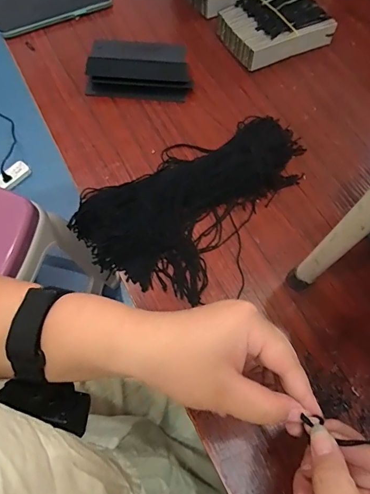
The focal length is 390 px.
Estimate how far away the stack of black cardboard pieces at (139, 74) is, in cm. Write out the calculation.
Edges: (85, 66), (189, 73)
Actual span ≈ 13.4 cm
Apparent span = √((189 - 85)² + (73 - 66)²) = 104 px
Depth = focal length · actual span / apparent span = 390 · 13.4 / 104 = 50.2 cm
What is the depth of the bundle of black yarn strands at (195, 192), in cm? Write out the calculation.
Edges: (92, 259), (305, 149)
Actual span ≈ 25.9 cm
Apparent span = √((305 - 92)² + (259 - 149)²) = 240 px
Depth = focal length · actual span / apparent span = 390 · 25.9 / 240 = 42.1 cm
